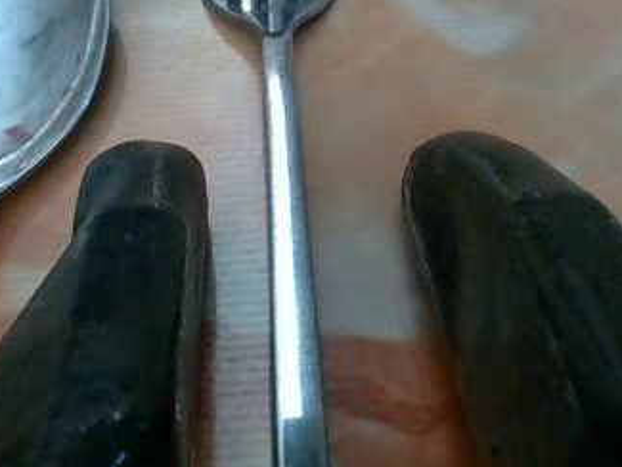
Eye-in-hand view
How far into the scene is the fork at pixel x=274, y=90, counting from the camera? Spell it out.
Answer: four inches
How far into the scene is the spot at pixel x=425, y=173, counting from the camera? Spell it out.
Answer: four inches
How far into the scene is the spot at pixel x=513, y=33, counting from the camera? Spell it out.
Answer: five inches
How far into the scene is the spot at pixel x=66, y=73, counting from the camera? Spell it out.
Answer: four inches
